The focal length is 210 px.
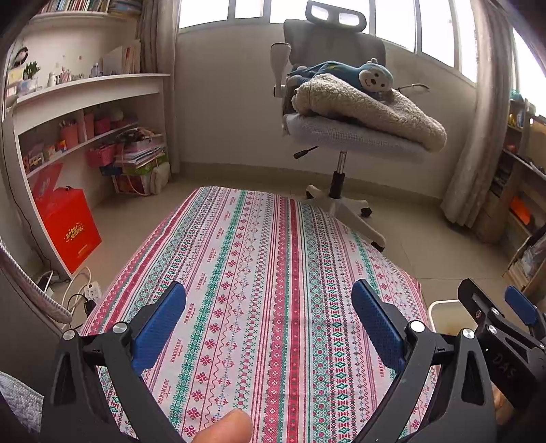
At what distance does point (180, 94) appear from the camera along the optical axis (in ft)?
3.554

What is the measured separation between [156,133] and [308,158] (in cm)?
101.3

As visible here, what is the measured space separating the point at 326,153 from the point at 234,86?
0.707 meters

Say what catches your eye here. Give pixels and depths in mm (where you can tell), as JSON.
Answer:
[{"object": "striped patterned cloth", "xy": [259, 273], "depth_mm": 396}, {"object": "red box", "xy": [68, 225]}]

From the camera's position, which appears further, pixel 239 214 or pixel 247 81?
pixel 247 81

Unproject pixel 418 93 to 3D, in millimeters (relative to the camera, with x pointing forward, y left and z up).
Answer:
(543, -591, 522)

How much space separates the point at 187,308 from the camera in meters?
0.318

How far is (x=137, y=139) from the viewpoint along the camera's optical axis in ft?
3.194

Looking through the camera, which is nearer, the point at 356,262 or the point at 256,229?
the point at 356,262

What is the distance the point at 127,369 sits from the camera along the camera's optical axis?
4.2 cm

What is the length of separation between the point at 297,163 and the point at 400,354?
134.1 centimetres

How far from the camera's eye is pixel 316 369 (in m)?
0.245

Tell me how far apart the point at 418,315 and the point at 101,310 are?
60.1cm

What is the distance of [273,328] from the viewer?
0.303m

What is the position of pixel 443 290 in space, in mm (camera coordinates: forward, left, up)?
(655, -773, -287)

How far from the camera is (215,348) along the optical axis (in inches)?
10.40

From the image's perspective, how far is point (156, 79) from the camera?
0.886 m

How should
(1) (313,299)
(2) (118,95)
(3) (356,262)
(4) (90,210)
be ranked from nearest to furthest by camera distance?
(1) (313,299), (3) (356,262), (2) (118,95), (4) (90,210)
